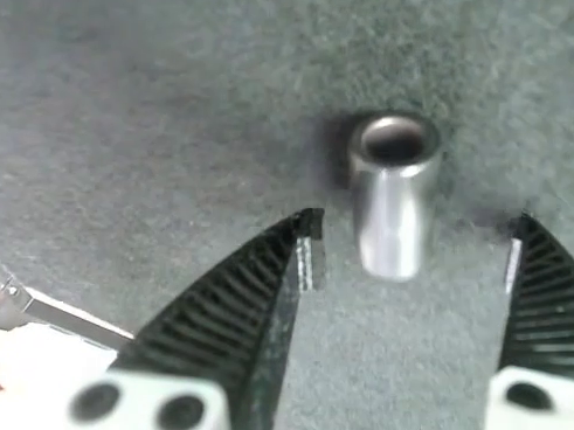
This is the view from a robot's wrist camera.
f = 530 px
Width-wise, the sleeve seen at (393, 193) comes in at 1.8 cm.
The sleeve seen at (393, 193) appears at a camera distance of 11.4 cm.
